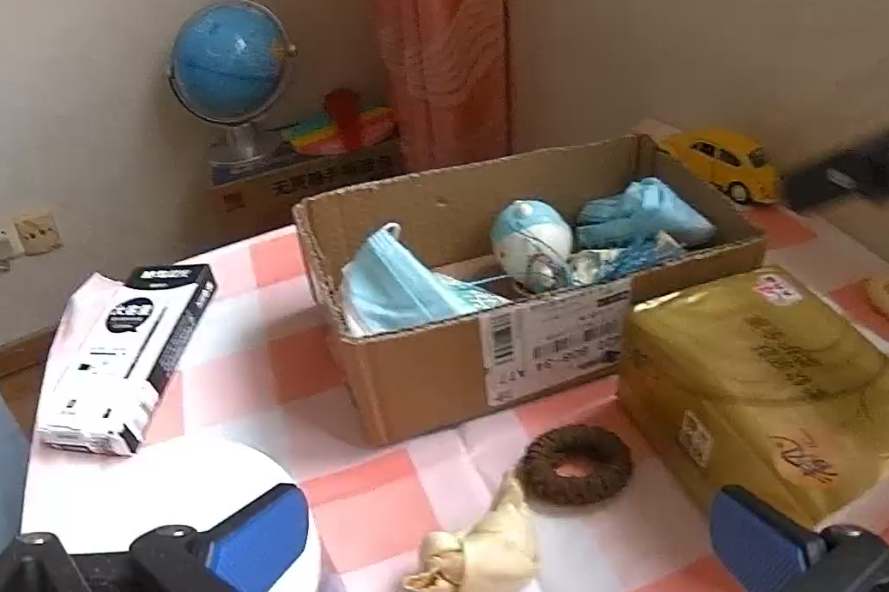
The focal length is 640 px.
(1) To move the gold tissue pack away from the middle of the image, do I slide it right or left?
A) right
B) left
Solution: A)
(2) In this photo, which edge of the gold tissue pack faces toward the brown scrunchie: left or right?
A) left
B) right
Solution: A)
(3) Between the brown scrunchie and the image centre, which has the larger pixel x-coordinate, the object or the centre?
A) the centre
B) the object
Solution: B)
